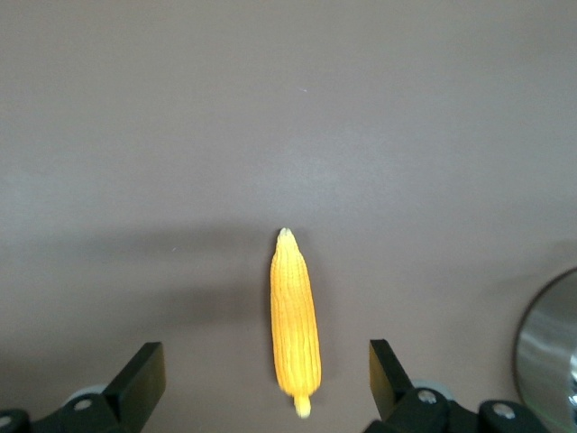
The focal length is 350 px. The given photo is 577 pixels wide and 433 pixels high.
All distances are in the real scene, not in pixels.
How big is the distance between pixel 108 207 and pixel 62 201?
5.1 centimetres

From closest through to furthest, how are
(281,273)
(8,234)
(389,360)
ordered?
(389,360) < (281,273) < (8,234)

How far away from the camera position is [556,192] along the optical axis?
1.358 ft

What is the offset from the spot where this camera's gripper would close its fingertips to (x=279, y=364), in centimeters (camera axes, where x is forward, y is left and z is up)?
(20.1, 0.1, -9.4)

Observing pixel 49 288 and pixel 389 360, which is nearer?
pixel 389 360

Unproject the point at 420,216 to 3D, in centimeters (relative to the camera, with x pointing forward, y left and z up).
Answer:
(40.8, -15.2, 0.1)

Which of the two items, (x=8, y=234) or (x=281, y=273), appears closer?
(x=281, y=273)

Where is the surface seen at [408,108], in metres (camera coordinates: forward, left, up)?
(0.402, -0.136, 0.126)

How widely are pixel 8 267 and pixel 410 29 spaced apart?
20.87 inches

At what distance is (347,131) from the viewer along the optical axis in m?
0.400

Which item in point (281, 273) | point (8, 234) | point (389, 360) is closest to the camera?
point (389, 360)

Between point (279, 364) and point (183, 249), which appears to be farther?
point (183, 249)

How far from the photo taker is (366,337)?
1.346 feet

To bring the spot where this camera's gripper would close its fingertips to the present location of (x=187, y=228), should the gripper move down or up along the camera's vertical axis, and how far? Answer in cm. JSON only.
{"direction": "up", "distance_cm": 4.7}

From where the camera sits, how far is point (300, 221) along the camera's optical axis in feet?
1.318

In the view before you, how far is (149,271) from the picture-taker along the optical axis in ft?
1.299

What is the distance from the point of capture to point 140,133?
38.9 cm

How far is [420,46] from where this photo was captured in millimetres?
399

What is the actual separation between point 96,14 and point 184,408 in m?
0.455

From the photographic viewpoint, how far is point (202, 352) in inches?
15.82

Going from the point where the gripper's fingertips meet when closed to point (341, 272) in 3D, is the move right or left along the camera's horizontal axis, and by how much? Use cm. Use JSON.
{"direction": "right", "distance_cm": 6.9}

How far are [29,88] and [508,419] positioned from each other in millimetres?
493

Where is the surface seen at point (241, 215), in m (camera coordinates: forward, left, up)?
(0.399, 0.057, 0.003)

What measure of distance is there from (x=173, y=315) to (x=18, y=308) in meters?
0.173

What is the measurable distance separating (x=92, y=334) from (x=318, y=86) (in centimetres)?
38.3

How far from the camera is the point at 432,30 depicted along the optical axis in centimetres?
39.8

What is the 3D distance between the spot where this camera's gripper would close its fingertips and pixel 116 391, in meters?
0.069
